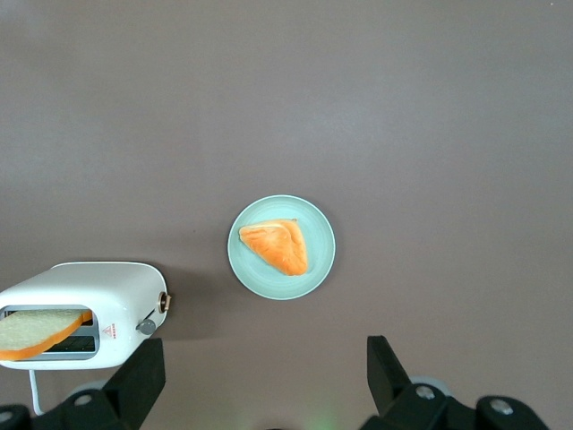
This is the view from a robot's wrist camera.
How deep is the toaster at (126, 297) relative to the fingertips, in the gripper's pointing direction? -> 35.1 centimeters along the approach axis.
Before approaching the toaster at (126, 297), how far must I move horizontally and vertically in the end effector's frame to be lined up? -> Go 24.0 centimeters to the left and 11.7 centimeters down.
